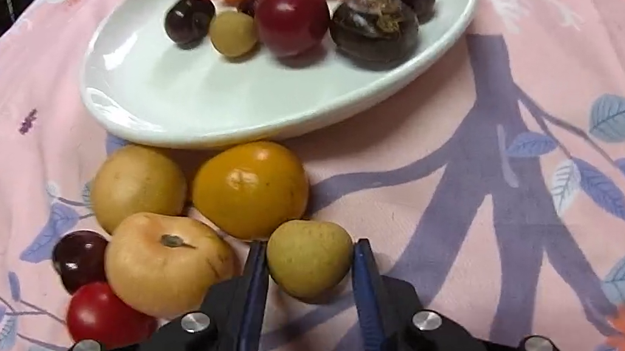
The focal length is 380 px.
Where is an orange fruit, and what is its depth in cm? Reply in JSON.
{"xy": [251, 189], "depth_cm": 12.6}
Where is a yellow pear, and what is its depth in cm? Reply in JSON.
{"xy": [138, 186], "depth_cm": 14.0}
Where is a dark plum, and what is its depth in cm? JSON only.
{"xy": [81, 252], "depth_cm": 13.1}
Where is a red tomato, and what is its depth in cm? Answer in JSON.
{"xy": [105, 316], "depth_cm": 10.8}
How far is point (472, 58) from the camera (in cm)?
18.2
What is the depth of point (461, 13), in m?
0.159
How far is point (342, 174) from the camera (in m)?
0.155
